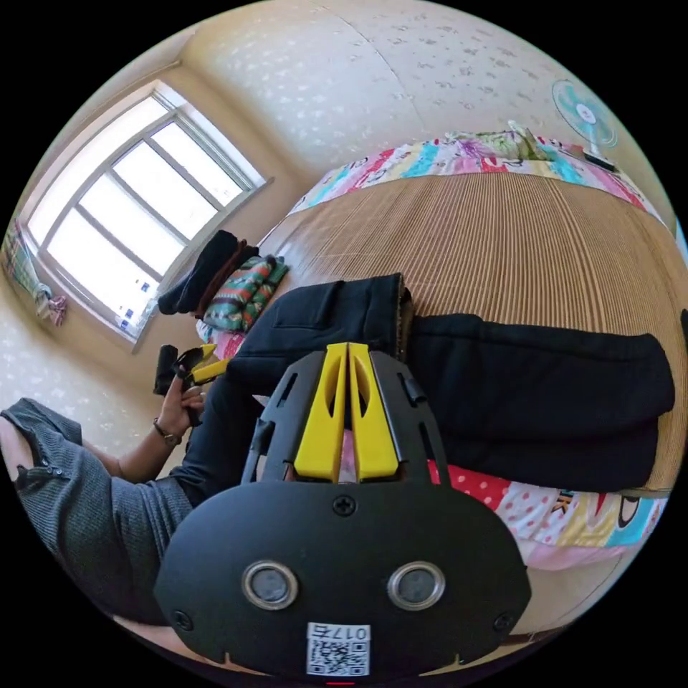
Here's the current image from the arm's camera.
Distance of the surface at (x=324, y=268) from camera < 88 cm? yep
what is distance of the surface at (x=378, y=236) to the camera 41.6 cm from the camera.
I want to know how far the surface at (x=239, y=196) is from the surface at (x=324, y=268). My estimate is 158.4 cm.
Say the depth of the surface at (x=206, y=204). Roughly 109.3 cm from the viewpoint.
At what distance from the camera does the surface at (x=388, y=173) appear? 63.4 cm, roughly.
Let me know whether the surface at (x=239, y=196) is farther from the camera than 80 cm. yep
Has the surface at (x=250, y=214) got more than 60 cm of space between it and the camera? yep
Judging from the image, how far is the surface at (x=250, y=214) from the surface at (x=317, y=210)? About 90.0 cm.
